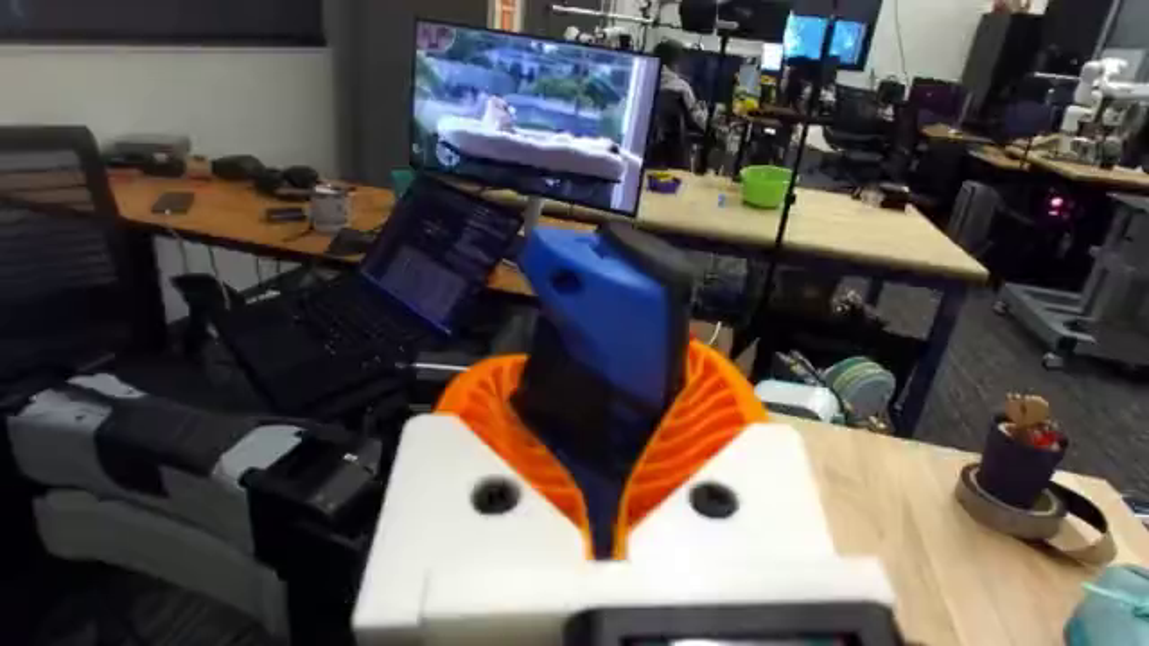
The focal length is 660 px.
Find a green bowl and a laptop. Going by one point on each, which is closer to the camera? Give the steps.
Green bowl: at (763, 178), depth ≈ 259.6 cm
Laptop: at (336, 334), depth ≈ 94.3 cm
Compare the depths: 94.3 < 259.6
Closer to the camera: laptop
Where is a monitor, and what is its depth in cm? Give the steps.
Location: (532, 106)
Opposite edges: (515, 191), (540, 39)
Size in the image = √((540 - 515)² + (191 - 39)²) = 154 px
Actual size ≈ 36.5 cm
Distance = focal length × actual size / size in the image = 660 × 36.5 / 154 = 156.4 cm
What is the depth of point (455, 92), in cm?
163.9
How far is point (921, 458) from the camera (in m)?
0.809
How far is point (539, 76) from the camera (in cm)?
153.2
